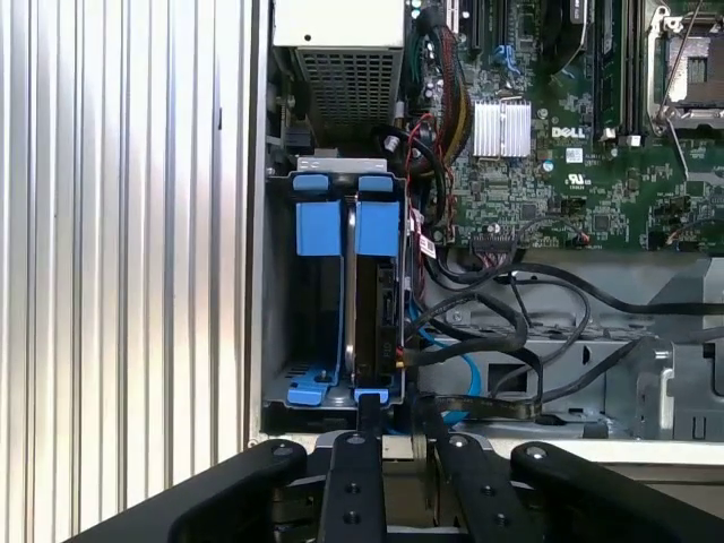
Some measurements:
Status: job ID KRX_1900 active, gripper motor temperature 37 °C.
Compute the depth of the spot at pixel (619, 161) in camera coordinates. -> 35.6 cm
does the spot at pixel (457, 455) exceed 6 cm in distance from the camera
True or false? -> True
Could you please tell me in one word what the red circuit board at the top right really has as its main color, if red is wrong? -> Green
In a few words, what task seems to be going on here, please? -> Working on an open computer
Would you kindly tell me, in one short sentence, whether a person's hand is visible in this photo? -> No, there is no person's hand in view.
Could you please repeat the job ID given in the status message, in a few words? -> The job ID is KRX_1900.
